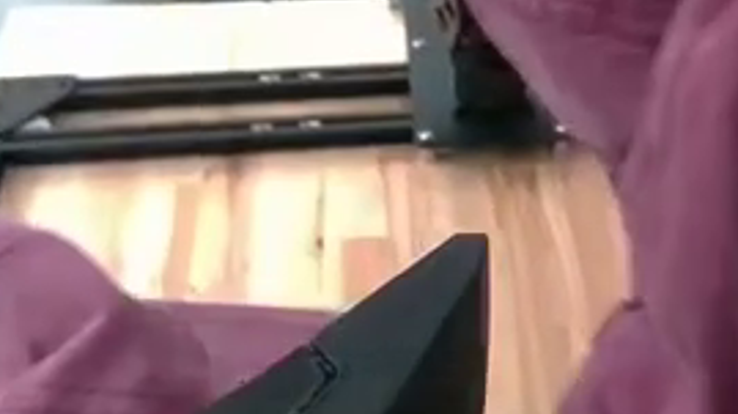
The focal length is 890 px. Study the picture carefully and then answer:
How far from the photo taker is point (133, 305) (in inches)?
14.78

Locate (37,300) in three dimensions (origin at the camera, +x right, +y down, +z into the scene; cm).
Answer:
(-12.0, 3.4, 36.6)

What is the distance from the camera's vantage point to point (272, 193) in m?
0.69

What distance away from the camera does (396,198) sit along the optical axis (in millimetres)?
679

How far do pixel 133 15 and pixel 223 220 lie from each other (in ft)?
0.80

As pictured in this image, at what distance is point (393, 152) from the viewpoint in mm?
707

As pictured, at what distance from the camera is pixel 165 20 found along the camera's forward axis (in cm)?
80.8

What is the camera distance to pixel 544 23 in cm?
19.3

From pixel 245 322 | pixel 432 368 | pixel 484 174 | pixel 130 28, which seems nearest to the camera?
pixel 432 368

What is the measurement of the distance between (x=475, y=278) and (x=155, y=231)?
0.60 metres

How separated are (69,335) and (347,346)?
0.30 m

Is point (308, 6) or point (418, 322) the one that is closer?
point (418, 322)

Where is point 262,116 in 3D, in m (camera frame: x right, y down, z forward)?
(-0.080, -0.072, 0.727)

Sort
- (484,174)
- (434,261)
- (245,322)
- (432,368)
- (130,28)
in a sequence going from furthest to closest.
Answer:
(130,28)
(484,174)
(245,322)
(434,261)
(432,368)

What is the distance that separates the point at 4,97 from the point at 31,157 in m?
0.06

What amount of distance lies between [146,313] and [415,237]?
30.4cm

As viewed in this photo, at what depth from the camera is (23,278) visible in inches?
14.67

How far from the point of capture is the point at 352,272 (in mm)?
641

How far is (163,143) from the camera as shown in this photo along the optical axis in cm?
71.1

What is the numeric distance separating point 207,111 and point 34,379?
416 millimetres

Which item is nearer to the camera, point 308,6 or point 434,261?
point 434,261

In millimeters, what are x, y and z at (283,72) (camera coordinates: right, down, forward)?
(-66, -110, 747)

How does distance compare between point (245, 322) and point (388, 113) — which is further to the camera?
point (388, 113)
